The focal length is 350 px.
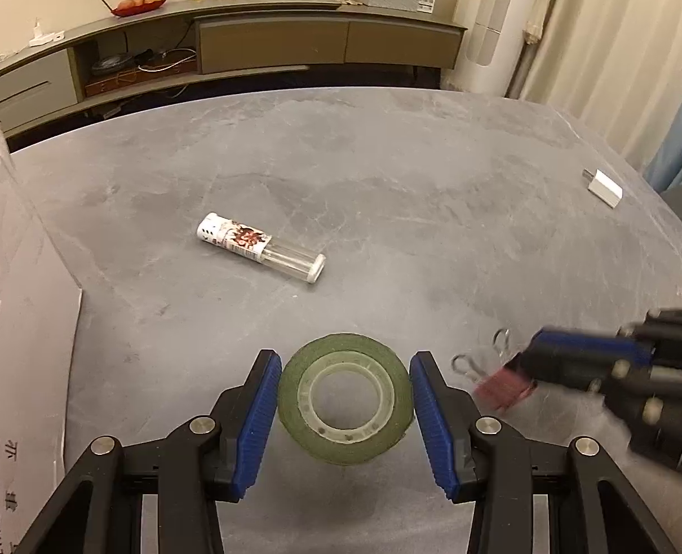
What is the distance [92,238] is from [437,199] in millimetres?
259

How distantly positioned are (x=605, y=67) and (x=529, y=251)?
5.507 ft

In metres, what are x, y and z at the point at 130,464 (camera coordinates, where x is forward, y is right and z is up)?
(0.065, -0.052, -0.047)

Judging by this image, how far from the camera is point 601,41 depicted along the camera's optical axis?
0.988m

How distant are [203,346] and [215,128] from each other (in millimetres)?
222

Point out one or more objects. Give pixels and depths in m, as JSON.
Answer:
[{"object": "pink binder clip", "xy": [506, 386], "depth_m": 0.146}, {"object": "lighter", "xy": [261, 248], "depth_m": 0.194}, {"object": "grey desk", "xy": [345, 181], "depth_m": 0.258}, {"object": "white charger", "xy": [604, 186], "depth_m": 0.308}, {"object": "green tape roll", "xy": [345, 415], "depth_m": 0.150}]

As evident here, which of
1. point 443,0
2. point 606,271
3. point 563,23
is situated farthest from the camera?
point 443,0

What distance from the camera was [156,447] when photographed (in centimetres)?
7.3

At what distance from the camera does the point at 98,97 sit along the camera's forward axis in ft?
3.061

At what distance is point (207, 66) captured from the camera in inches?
40.51

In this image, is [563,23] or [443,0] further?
[443,0]

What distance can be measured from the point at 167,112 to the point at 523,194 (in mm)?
370

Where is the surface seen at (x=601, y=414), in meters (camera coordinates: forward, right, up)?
(0.159, 0.162, -0.087)

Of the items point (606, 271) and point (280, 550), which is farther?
point (606, 271)

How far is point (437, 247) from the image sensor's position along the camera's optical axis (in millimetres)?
226

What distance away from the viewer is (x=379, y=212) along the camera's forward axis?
24.0 centimetres

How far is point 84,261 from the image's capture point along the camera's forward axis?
183mm

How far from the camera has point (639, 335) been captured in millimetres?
114
